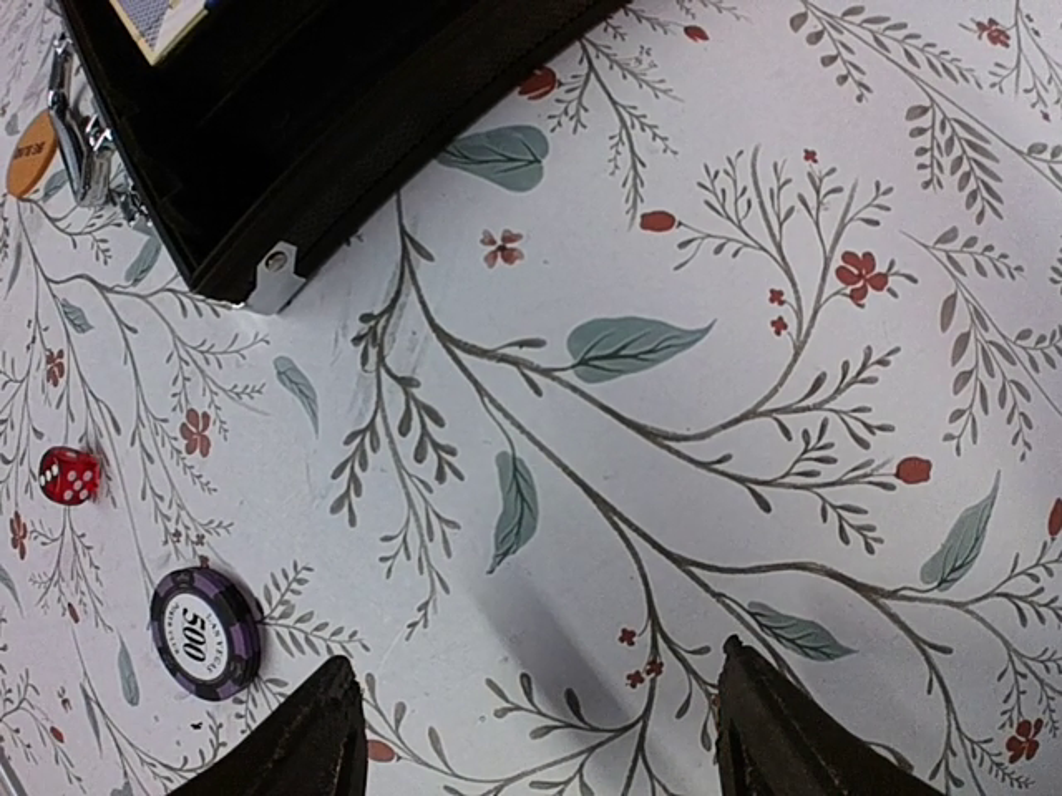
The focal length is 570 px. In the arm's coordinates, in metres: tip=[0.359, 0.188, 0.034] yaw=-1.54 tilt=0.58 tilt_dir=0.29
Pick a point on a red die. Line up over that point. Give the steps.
Red die: at (68, 471)
Where the gripper would land: (561, 638)
Error right in the image: about -0.157 m
Error up in the image: about 0.037 m
Image right, in the arm's axes = (cos(yaw), sin(yaw)) = (cos(-1.54), sin(-1.54)) = (0.031, -1.000)
Image up, in the arm's axes = (-sin(yaw), cos(yaw)) = (1.000, 0.031)
Move = error right * image right + error up * image up = -0.157 * (0.031, -1.000) + 0.037 * (1.000, 0.031) = (0.032, 0.158) m
New position = tip + move = (0.359, 0.188) + (0.032, 0.158) = (0.391, 0.346) m
Length of the move = sqrt(0.032^2 + 0.158^2) = 0.161 m
Lined up already (within 0.02 m)? 0.161 >= 0.02, so no
